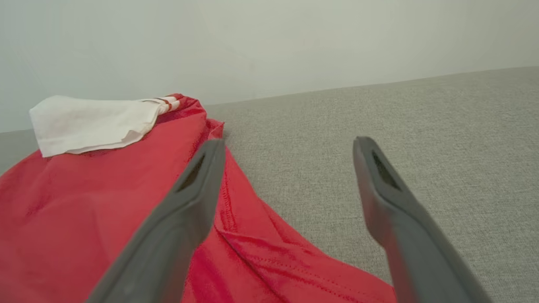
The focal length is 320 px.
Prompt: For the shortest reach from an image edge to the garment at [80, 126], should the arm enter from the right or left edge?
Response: left

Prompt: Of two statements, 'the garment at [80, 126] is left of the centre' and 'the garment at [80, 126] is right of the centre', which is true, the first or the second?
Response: the first

